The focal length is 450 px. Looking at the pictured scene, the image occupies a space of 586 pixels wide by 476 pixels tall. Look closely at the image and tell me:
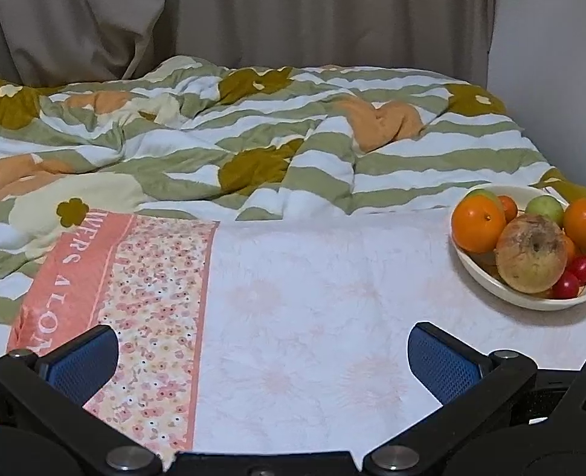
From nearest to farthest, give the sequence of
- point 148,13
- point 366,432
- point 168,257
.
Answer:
point 366,432, point 168,257, point 148,13

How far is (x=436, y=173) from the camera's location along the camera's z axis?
0.945 m

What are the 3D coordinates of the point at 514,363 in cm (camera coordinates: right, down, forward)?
(5.3, 3.0, 9.5)

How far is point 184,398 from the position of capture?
0.354 metres

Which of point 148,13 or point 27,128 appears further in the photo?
point 148,13

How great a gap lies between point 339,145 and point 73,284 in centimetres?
65.4

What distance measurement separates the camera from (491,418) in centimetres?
7.6

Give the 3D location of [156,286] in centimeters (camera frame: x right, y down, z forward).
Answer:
(-14.2, 5.1, 45.3)

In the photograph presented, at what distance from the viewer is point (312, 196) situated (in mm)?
808

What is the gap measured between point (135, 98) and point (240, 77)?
32.8 cm

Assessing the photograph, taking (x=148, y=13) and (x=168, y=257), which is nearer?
(x=168, y=257)

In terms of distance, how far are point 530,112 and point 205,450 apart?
1.333 m

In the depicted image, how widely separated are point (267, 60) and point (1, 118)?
0.928 m

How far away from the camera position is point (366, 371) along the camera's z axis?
37.4 centimetres

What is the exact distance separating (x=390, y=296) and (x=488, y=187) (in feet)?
0.677

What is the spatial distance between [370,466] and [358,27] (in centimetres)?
160.9

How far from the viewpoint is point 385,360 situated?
0.381 metres

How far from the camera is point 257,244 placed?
499 millimetres

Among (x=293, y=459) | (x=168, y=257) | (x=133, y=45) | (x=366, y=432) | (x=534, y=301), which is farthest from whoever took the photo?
(x=133, y=45)

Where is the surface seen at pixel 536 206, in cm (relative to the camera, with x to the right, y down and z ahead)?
(28.6, -3.5, 47.5)

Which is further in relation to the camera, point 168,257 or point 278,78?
point 278,78

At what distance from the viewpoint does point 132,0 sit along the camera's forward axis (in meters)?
1.184

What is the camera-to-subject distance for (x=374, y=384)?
0.364m
